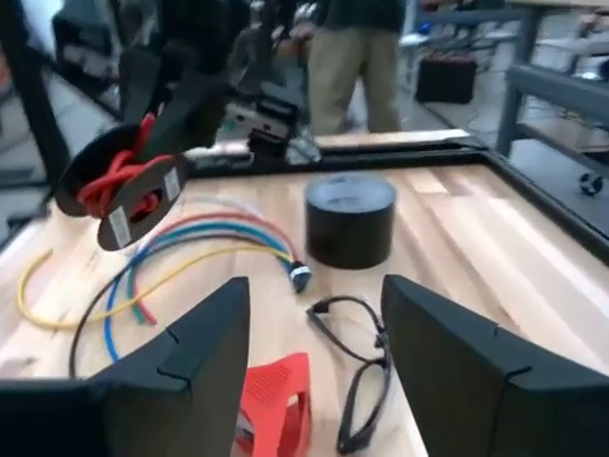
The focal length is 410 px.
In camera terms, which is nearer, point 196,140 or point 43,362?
point 196,140

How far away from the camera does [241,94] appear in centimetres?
28.8

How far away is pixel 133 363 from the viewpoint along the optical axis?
60 mm

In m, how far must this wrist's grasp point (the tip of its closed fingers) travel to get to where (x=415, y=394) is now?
0.03

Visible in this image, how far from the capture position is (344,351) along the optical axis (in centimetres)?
36.0

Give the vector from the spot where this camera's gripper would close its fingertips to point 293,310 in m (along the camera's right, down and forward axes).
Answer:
(-0.014, 0.065, 0.303)

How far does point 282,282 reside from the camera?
45.1 centimetres

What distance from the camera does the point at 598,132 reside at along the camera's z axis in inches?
68.29

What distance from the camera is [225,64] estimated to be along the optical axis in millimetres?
288

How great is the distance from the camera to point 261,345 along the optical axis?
1.218 feet

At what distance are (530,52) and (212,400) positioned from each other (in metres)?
2.20

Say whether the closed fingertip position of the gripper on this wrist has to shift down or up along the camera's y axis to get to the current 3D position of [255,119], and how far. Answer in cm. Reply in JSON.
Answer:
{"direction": "up", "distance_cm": 9.6}

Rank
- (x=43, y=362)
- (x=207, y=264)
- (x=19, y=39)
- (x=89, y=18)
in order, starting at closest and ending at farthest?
1. (x=89, y=18)
2. (x=43, y=362)
3. (x=207, y=264)
4. (x=19, y=39)

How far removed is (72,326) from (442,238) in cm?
43.0

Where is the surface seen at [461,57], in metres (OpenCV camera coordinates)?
(1.417, -1.553, 3.802)

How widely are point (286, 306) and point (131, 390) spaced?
1.260 ft

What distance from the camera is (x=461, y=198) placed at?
61.3 centimetres

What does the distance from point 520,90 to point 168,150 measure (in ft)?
6.63

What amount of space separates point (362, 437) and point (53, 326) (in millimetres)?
312

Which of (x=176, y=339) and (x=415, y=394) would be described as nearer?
(x=176, y=339)

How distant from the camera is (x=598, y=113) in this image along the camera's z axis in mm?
1459

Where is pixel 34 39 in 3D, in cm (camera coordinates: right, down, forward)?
(-39.5, -27.6, 56.6)

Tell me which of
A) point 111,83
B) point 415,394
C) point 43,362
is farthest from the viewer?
point 43,362

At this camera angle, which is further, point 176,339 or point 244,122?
point 244,122

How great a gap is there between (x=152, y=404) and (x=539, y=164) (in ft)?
9.87

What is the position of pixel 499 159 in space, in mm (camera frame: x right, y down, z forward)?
(323, -115, 703)

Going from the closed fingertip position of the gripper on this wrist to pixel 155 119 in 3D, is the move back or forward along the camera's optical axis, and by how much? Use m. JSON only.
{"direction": "forward", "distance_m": 0.146}
